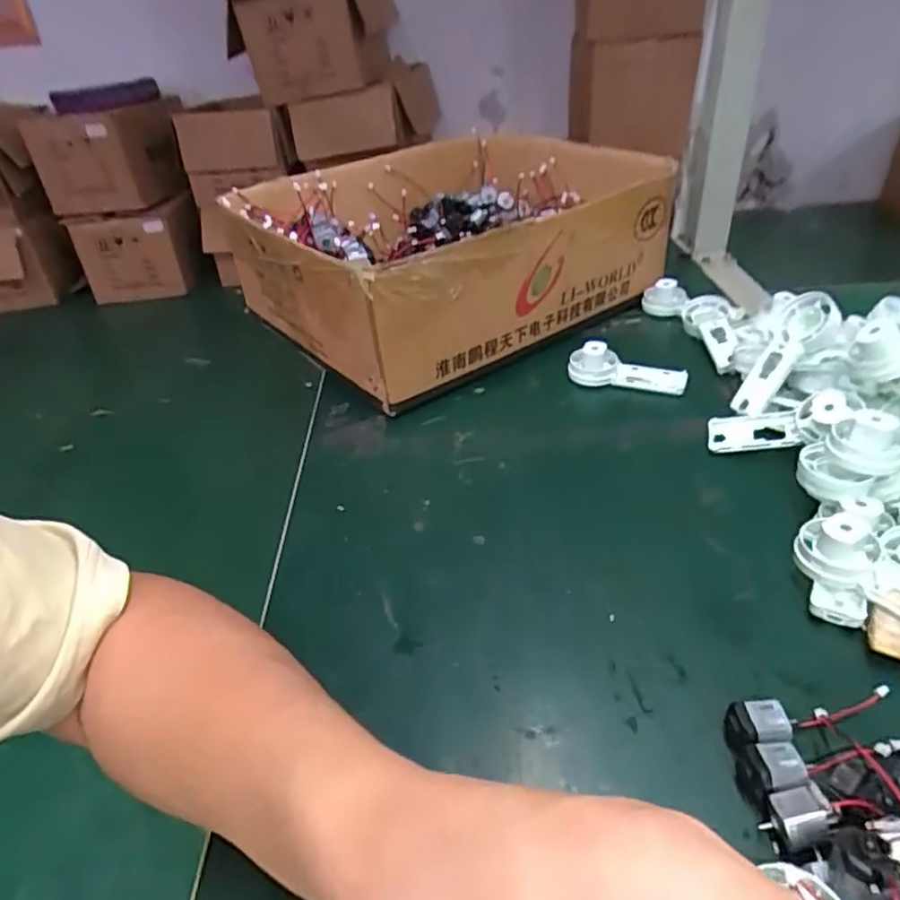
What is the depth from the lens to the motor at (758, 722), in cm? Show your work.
Edges: (724, 726), (791, 721)
Physical span across the view ~ 2.9 cm
Apparent span = sqrt((791 - 724)**2 + (726 - 721)**2) = 67 px
Focal length ~ 640 px
Depth = focal length * physical span / apparent span = 640 * 2.9 / 67 = 27.7 cm
